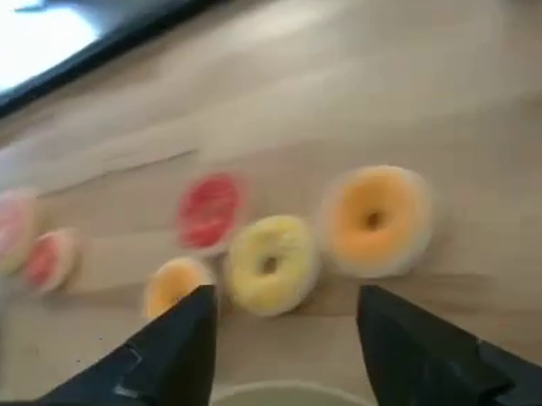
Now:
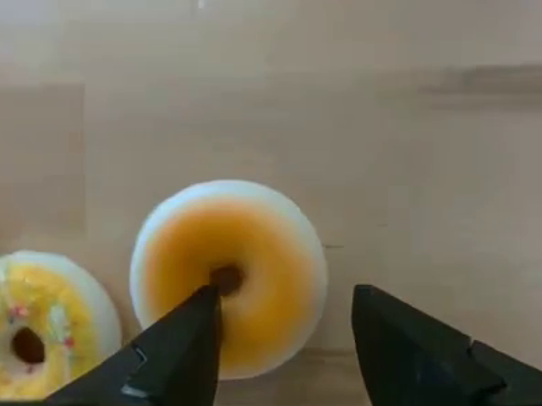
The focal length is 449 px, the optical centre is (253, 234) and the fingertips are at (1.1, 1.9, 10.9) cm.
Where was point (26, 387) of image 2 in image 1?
[268, 280]
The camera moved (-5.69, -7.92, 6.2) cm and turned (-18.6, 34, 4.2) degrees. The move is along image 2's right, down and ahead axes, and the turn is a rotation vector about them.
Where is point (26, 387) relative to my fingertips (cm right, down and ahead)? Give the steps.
In image 1: (268, 280)
Lens distortion: small
Without the rotation = (268, 280) rotated by (18.6, -34, -4.2) degrees = (-36, 133)
Disparity in y = 133 - 387 = -254 px
Pixels from centre = 133 - 234 = -101 px
Depth = (focal length × move down - pixels from centre × move ahead) / disparity = (449 × (-7.92) - (-101) × 6.2) / (-254) = (-3556.08 - (-626.2)) / (-254) = -2929.88 / (-254) = 11.5 cm
Right of the camera = (x - centre x) × depth / focal length = (26 - 253) × 11.5 / 449 = -5.8 cm
Down from the camera = (y - centre y) × depth / focal length = (387 - 234) × 11.5 / 449 = 3.9 cm
From the fingertips = (right, down, depth) - fingertips = (-5.8, 3.9, 11.5) - (1.1, 1.9, 10.9) = (-6.9, 2.0, 0.6) cm
Is that point where the fingertips would close? no
